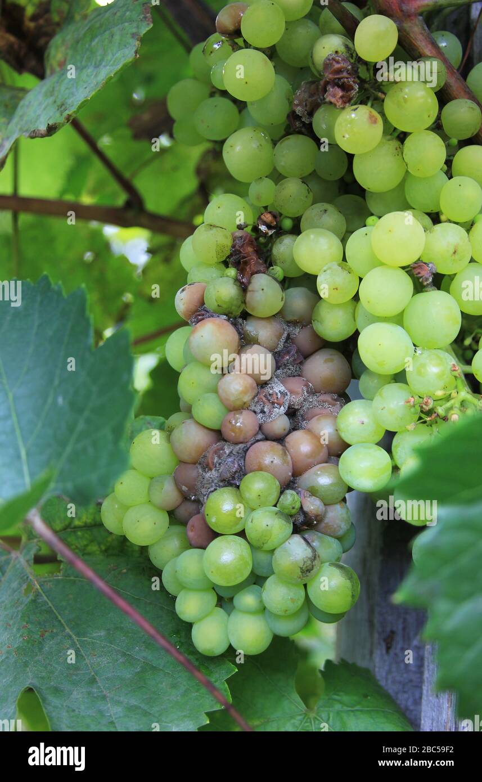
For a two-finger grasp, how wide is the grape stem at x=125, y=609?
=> 0.3 centimeters
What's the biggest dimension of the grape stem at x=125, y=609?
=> 8.7 centimeters
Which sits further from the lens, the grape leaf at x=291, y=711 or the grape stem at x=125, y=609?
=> the grape leaf
